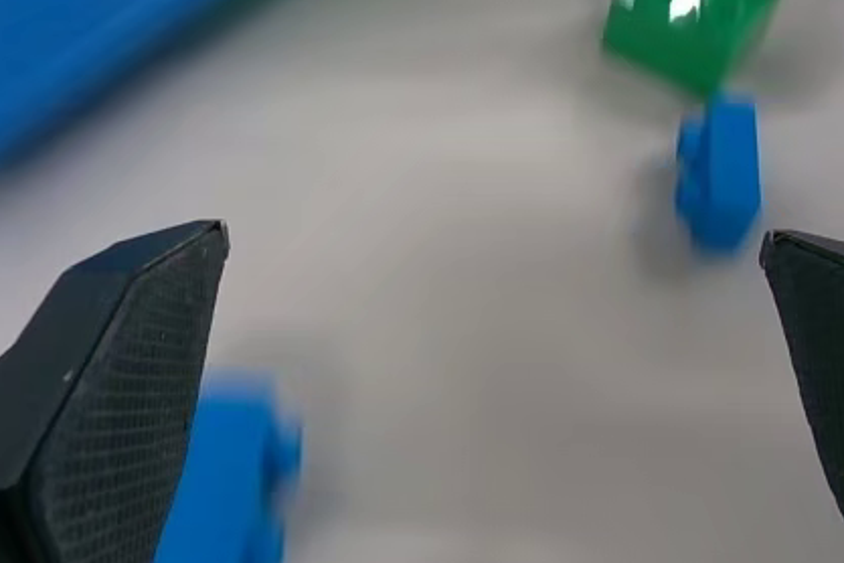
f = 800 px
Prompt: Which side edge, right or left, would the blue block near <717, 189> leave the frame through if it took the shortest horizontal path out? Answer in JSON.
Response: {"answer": "right"}

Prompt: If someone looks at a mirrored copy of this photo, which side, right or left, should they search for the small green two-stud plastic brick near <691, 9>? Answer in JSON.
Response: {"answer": "left"}

